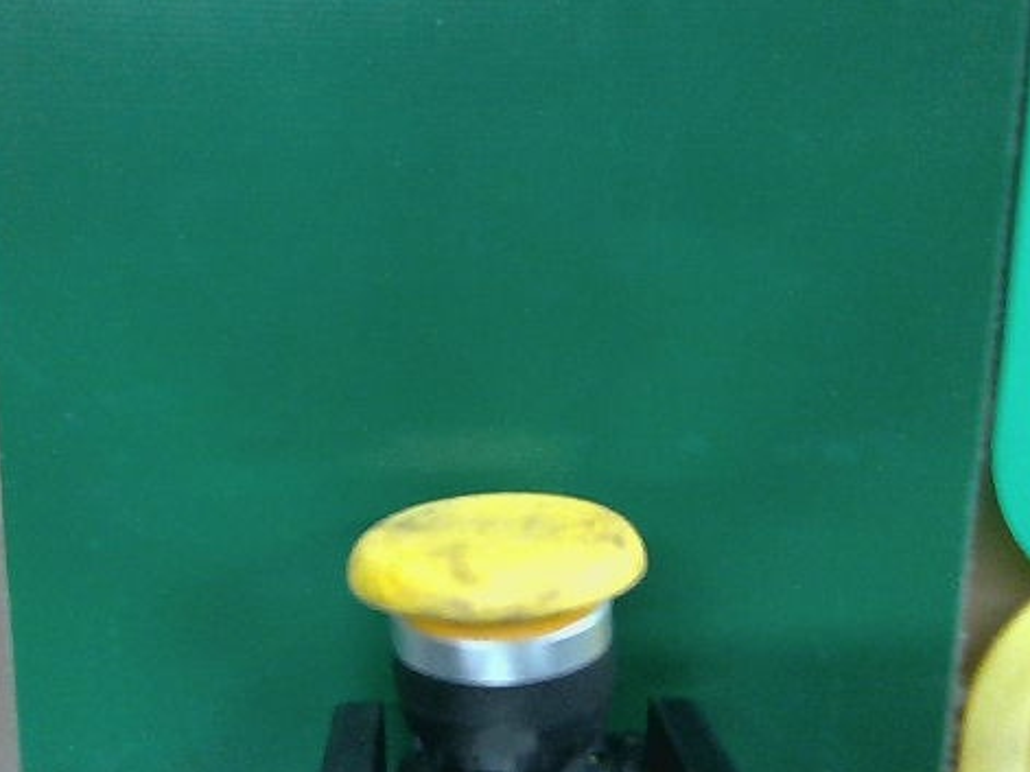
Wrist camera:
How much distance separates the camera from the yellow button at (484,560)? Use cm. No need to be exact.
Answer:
~13 cm
